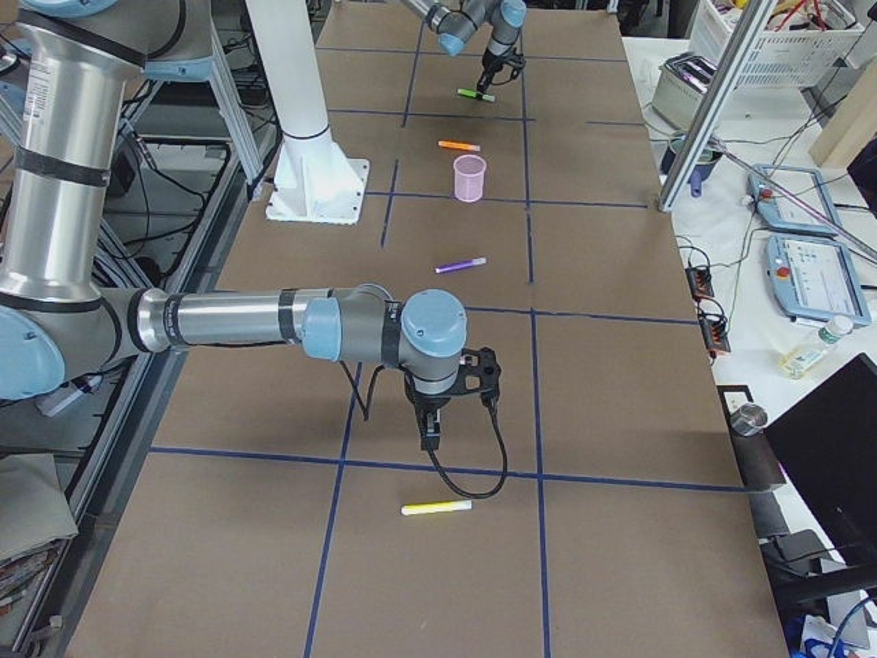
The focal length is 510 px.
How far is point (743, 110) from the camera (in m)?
1.922
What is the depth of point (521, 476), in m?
1.007
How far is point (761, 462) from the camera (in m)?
1.060
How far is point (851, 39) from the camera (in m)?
1.824
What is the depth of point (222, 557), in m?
0.923
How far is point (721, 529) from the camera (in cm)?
95.3
